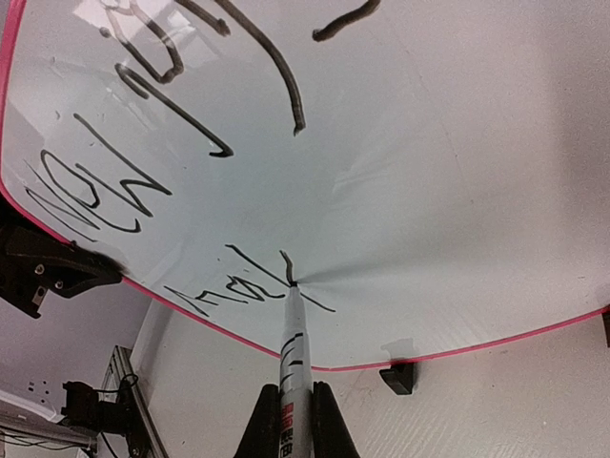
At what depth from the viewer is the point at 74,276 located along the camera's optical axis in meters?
0.18

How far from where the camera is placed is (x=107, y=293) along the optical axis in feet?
2.04

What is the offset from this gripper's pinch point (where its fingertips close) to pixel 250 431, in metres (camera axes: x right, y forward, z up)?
(-0.014, -0.024, 0.002)

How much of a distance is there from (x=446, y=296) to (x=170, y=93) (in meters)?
0.14

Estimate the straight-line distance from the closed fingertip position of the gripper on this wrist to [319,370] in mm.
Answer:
206

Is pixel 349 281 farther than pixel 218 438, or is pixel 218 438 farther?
pixel 218 438

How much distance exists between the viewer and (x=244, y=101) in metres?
0.08

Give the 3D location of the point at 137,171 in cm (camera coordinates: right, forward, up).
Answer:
(-5.6, 10.5, 2.1)

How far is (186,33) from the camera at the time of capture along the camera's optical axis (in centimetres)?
6.5

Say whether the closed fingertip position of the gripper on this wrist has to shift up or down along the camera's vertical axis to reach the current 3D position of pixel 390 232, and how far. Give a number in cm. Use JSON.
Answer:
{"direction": "up", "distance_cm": 5.1}

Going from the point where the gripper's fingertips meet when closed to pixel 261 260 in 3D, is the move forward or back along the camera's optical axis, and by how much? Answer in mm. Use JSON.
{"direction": "forward", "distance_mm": 45}

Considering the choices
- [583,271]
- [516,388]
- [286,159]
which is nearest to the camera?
[286,159]

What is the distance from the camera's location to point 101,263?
0.543ft

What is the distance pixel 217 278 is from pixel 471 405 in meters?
0.19

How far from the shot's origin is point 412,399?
0.22 metres

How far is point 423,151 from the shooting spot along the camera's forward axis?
0.08 m

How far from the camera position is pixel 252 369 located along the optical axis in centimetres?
35.7

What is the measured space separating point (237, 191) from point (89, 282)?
14.8 cm

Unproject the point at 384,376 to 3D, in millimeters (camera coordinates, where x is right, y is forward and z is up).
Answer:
(63, 216, -105)

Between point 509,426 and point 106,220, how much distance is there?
267 mm

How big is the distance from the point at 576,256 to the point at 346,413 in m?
0.22

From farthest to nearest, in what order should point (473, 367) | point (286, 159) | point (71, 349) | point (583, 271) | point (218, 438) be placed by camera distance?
point (71, 349) > point (218, 438) > point (473, 367) > point (583, 271) > point (286, 159)

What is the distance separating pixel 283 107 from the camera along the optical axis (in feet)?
0.26

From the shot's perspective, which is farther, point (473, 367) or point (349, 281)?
point (473, 367)

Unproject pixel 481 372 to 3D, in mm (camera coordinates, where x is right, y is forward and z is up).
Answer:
(129, 191, -100)

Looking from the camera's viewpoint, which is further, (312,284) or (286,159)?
(312,284)

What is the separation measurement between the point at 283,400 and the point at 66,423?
0.57 m
